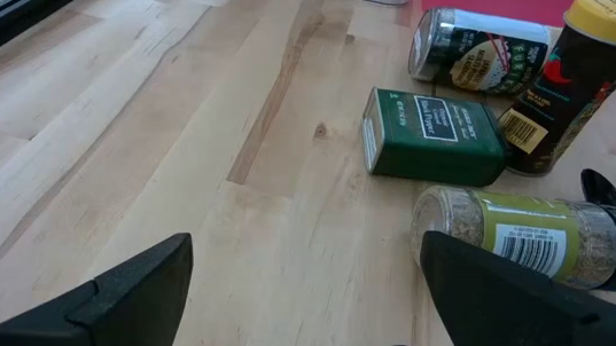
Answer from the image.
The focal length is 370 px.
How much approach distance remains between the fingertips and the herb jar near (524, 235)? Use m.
Approximately 0.056 m.
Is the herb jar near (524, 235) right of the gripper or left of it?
Looks like right.
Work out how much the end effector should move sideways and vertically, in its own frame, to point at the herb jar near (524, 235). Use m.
Move the gripper 0.106 m right and 0.026 m down.
